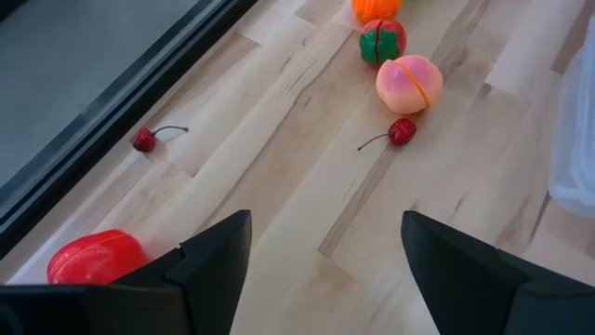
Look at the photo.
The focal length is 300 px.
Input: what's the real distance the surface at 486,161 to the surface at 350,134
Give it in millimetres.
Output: 118
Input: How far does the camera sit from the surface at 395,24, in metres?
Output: 0.278
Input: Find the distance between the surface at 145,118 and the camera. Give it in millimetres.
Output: 316
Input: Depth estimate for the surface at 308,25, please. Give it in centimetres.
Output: 34.3
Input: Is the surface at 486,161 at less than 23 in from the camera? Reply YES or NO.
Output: YES.
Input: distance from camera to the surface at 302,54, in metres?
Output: 0.327
